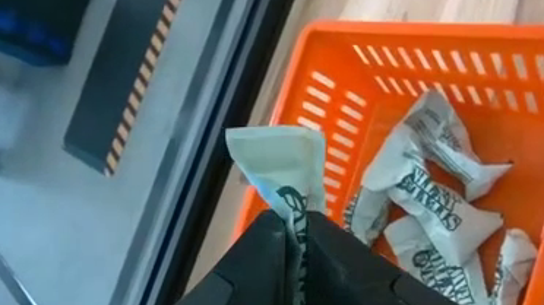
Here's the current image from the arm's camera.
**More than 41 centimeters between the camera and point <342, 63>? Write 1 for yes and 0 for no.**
0

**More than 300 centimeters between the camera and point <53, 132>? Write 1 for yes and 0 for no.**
0

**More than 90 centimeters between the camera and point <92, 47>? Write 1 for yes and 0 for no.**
1

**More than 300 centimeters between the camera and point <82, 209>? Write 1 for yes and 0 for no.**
0

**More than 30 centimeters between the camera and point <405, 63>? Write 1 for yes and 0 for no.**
0

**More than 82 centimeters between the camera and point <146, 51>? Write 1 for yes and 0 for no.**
1

